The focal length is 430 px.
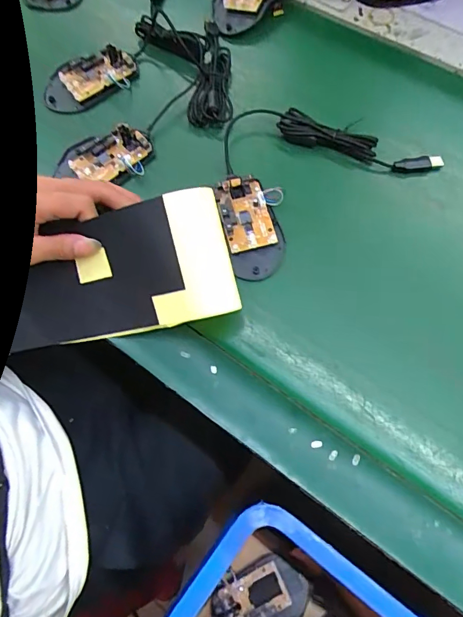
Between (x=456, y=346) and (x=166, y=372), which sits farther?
(x=456, y=346)

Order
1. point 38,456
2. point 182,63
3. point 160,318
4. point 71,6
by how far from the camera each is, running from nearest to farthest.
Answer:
point 160,318
point 38,456
point 182,63
point 71,6

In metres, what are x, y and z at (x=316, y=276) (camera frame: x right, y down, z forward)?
(0.120, -0.045, 0.608)

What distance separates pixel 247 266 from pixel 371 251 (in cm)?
21.9

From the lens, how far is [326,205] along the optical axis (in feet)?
1.597

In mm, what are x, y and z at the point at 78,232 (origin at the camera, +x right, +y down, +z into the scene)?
(-130, -65, 365)

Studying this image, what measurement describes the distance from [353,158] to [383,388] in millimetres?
396

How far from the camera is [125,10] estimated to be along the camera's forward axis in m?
0.539

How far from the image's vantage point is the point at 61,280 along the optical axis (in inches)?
15.26

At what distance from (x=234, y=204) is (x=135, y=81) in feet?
0.697

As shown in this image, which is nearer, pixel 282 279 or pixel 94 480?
pixel 94 480

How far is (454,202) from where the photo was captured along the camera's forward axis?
42.4cm

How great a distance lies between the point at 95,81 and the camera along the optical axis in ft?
1.592

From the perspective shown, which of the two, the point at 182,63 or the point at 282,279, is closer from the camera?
the point at 182,63

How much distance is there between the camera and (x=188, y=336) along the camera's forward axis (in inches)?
14.93

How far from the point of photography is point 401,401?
2.226 ft

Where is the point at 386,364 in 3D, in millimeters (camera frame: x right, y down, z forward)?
(240, 87, 664)

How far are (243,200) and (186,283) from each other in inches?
4.74

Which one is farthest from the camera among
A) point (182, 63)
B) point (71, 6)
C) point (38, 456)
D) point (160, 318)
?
point (71, 6)

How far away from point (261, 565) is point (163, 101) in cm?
53.3

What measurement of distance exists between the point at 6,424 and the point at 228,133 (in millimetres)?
377

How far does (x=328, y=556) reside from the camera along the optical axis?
0.367m

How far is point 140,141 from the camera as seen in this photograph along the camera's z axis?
0.445 meters
